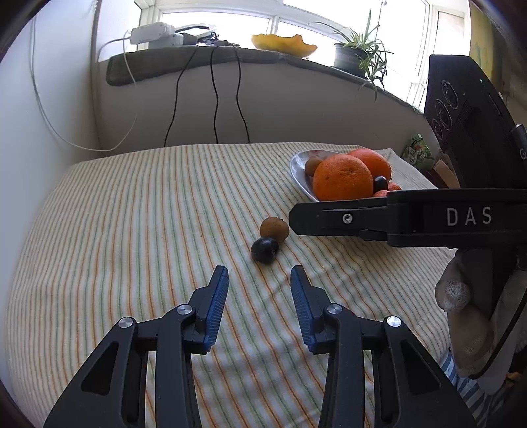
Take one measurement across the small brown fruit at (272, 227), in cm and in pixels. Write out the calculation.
True size ≈ 2.7 cm
Endpoints: (261, 224), (288, 233)
Size in the image = √((288 − 261)² + (233 − 224)²) = 28 px
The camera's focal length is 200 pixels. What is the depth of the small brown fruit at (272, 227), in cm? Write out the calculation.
Distance = focal length × true size / size in the image = 200 × 2.7 / 28 = 19.3 cm
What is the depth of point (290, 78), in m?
0.433
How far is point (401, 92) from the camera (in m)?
1.310
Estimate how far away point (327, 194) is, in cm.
21.2
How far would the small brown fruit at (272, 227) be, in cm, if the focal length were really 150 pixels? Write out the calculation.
Distance = focal length × true size / size in the image = 150 × 2.7 / 28 = 14.5 cm
